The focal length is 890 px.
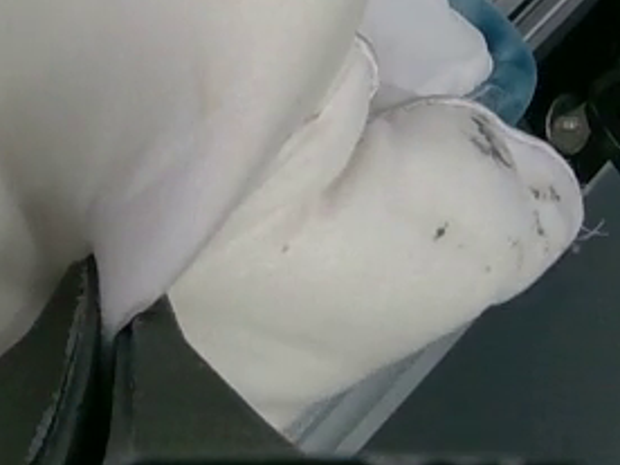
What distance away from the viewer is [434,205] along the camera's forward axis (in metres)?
0.20

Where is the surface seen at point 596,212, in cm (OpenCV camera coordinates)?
(14.5, -1.1, 48.6)

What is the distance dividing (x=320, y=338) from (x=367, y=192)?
0.03 metres

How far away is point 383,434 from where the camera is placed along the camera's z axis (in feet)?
1.41

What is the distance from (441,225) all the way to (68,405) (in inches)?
4.95

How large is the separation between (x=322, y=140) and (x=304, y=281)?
0.095ft

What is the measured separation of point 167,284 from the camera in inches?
5.31

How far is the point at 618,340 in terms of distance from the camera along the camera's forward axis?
0.51 meters

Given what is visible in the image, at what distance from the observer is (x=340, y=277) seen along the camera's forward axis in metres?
0.19

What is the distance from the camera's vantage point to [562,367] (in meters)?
0.49

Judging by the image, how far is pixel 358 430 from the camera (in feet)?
1.39

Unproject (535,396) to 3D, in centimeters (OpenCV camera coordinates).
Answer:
(11.2, 8.3, 48.0)

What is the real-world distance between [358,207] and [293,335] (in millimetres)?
30

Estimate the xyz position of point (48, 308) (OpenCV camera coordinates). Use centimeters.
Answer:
(-3.5, 1.0, 11.7)

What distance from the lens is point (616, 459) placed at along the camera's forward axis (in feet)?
1.69

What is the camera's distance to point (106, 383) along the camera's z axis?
0.10m
